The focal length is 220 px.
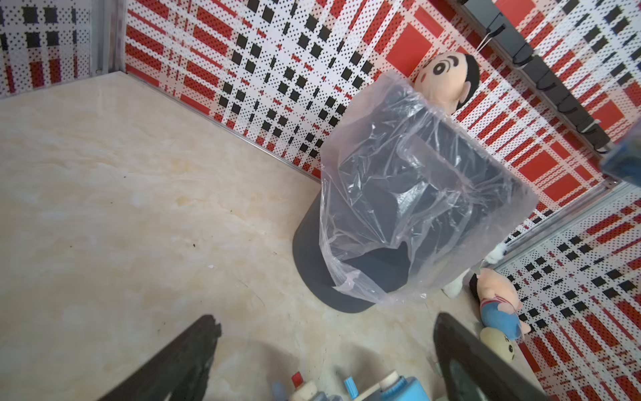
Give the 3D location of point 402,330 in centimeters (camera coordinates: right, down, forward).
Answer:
(14.5, 22.8, 41.6)

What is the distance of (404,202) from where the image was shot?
8.80 inches

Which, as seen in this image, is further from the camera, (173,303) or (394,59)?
(394,59)

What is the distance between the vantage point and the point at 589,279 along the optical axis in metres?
0.604

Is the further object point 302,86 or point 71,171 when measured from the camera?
point 302,86

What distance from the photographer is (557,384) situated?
57.6cm

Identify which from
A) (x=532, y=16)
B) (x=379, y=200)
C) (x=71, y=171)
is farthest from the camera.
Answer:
(x=532, y=16)

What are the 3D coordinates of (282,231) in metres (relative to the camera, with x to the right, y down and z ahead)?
(-0.076, 0.056, 0.415)

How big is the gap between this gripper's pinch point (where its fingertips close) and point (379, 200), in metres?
0.159

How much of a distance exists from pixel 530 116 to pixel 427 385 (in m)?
0.603

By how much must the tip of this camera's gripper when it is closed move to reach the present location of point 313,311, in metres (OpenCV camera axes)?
(-0.015, 0.110, 0.246)

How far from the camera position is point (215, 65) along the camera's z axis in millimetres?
499

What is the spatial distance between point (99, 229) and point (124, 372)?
150mm

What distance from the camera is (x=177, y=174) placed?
0.369 m

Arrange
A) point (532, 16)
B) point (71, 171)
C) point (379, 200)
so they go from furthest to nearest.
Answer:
point (532, 16), point (71, 171), point (379, 200)

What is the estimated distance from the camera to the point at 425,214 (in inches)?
8.66

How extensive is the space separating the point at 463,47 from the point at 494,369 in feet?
1.910

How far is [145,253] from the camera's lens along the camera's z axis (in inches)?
10.54

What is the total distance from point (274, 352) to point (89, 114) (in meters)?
0.436

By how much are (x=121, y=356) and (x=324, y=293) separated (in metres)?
0.239

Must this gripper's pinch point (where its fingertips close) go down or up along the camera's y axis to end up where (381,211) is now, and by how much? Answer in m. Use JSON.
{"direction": "up", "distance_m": 0.038}

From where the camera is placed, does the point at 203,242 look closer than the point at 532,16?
Yes

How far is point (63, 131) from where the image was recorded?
31.1 cm

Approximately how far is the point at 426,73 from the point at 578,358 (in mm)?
760

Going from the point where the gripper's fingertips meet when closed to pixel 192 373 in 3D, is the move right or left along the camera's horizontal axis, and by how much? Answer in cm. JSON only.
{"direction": "left", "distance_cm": 4.8}

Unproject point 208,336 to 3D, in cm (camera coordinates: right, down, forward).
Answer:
(-4.7, 5.2, 9.1)

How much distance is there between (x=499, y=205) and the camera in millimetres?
205
